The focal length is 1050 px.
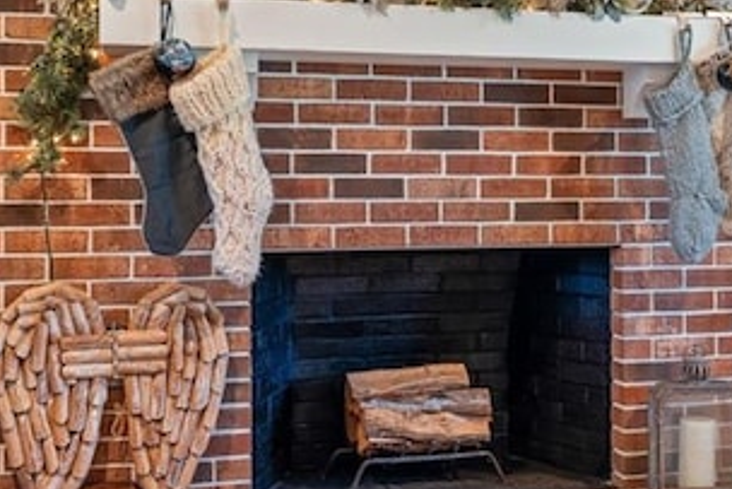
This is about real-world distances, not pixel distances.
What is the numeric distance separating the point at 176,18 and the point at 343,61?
0.46m

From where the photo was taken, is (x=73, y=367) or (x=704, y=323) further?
(x=704, y=323)

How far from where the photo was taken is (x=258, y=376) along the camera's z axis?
3092mm

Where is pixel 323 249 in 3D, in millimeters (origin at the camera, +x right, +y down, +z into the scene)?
(-114, 12, 2984)

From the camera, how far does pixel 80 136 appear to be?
2.83 m

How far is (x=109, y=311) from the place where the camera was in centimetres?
289

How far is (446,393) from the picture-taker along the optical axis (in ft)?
10.4

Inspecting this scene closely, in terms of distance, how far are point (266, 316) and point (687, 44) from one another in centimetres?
144

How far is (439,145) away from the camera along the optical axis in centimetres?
304

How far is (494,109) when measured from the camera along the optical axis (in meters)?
3.06

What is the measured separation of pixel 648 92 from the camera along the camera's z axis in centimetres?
290

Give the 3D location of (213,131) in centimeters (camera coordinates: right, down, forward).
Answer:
(-37, -28, 261)

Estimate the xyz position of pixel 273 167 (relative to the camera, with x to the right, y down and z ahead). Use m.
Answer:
(-0.25, -0.21, 2.95)

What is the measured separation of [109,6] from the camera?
262 centimetres

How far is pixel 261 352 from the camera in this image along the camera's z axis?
3.10 metres

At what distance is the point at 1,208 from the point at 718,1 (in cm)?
201

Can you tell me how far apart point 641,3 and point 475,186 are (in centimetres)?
70

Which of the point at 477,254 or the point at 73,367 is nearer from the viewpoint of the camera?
the point at 73,367

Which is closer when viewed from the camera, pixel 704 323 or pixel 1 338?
pixel 1 338

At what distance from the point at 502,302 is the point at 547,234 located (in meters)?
0.37

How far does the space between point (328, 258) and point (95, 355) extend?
813 millimetres
